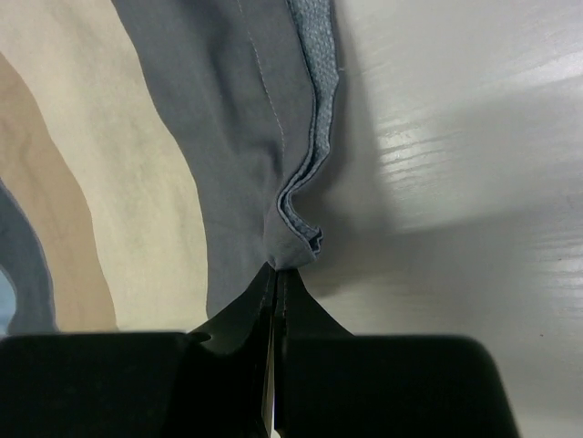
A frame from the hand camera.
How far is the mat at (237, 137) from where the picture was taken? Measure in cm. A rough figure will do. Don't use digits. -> Seventeen centimetres
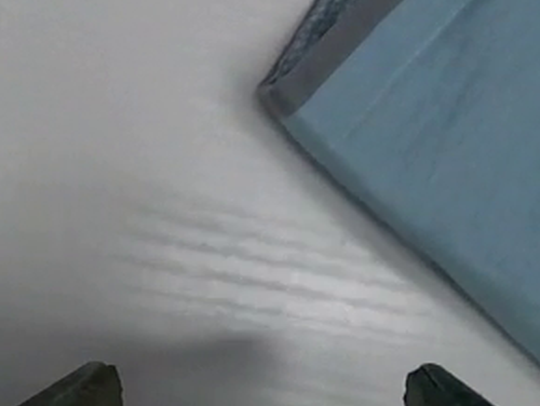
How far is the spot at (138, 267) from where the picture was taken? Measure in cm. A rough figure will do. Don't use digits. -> Sixteen centimetres
